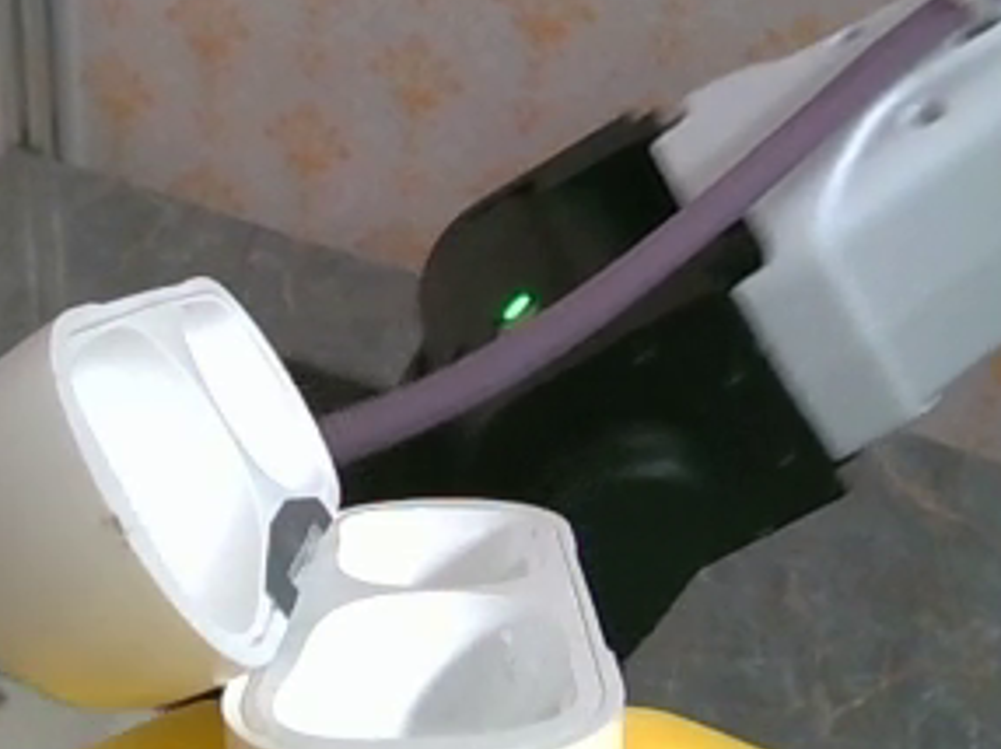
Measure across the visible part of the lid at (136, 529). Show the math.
Physical span: about 2.0 cm
Opposite edges: (46, 329), (209, 689)
Span in pixels = sqrt((209 - 46)^2 + (689 - 329)^2) = 395 px
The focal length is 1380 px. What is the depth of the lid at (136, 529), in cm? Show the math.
Depth = focal length * physical span / span in pixels = 1380 * 2.0 / 395 = 7.0 cm
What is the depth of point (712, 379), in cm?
23.2
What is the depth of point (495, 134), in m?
0.801
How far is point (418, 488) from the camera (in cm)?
25.1
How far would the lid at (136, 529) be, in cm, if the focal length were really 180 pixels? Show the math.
Depth = focal length * physical span / span in pixels = 180 * 2.0 / 395 = 0.9 cm
